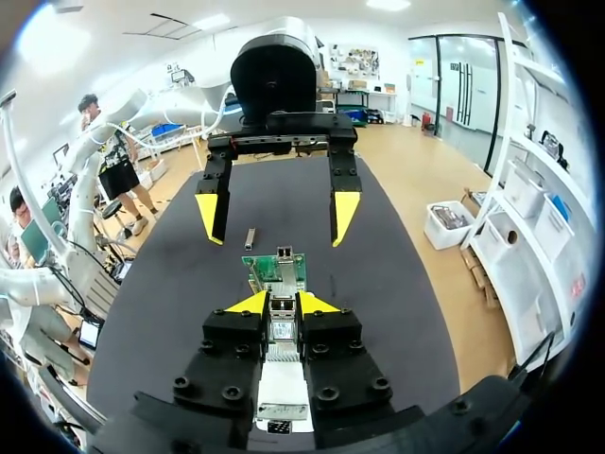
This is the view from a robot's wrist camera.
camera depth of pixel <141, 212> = 82.6 inches.
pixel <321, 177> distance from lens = 23.1 inches.
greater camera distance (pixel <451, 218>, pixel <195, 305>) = Pixel <451, 218>.
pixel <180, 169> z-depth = 113.1 inches.
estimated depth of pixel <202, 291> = 13.3 inches.
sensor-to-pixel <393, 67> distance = 108.9 inches.
